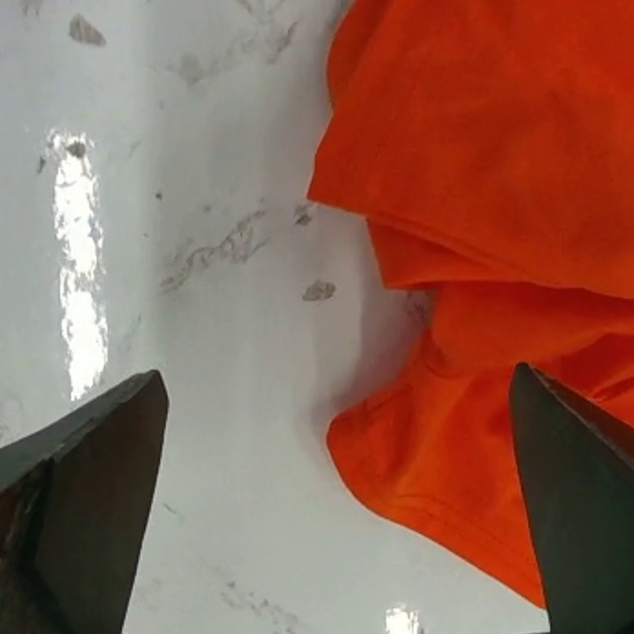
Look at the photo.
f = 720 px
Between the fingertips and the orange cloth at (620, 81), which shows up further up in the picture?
the orange cloth at (620, 81)
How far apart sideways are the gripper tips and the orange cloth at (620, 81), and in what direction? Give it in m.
0.080 m to the right
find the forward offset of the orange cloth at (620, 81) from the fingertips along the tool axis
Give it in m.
0.093 m
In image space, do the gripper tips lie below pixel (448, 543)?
no
